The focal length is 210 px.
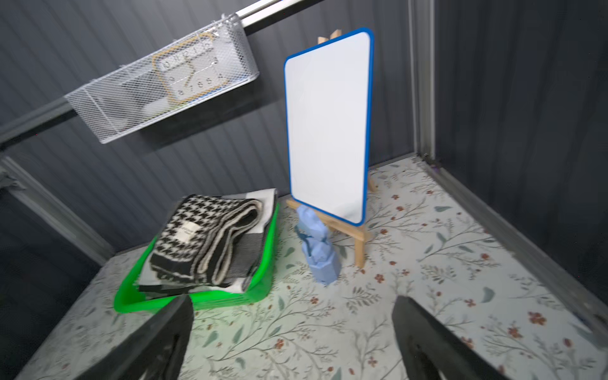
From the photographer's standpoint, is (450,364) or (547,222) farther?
(547,222)

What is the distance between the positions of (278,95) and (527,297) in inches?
23.28

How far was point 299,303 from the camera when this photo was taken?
42.9cm

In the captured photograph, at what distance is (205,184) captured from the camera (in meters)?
0.686

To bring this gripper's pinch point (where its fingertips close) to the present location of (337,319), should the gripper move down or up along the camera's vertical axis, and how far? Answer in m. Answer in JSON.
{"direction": "down", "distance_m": 0.170}

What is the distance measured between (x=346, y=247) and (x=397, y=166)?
1.031ft

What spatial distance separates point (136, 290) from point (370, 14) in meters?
0.787

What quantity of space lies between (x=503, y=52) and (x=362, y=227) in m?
0.342

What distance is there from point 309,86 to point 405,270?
37.9cm

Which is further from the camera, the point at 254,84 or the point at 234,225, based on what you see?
the point at 254,84

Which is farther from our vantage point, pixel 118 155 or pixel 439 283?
pixel 118 155

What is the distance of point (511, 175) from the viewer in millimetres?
383

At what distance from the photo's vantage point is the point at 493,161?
0.418 meters

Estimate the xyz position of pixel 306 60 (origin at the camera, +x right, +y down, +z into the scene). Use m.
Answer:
(0.020, -0.226, 0.407)

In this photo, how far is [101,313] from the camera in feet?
1.986

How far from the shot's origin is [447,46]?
1.470 ft

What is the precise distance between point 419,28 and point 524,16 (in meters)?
0.222

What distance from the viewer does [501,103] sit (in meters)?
0.364

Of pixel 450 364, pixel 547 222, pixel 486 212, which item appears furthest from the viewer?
pixel 486 212

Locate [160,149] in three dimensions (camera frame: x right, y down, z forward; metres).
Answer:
(-0.400, -0.103, 0.625)

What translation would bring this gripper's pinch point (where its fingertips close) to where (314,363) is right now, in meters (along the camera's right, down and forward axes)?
(0.029, 0.214, 0.247)

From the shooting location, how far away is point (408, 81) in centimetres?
53.3

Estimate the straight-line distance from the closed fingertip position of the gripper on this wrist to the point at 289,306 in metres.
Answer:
0.379

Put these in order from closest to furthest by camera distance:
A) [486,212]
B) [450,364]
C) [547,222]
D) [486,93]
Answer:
[450,364]
[547,222]
[486,93]
[486,212]

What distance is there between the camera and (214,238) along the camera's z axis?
389 mm

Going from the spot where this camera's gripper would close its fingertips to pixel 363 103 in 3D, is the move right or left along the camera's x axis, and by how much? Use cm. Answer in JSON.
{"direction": "right", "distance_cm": 10.3}

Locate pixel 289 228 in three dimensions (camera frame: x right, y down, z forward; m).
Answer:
(-0.019, 0.109, 0.610)
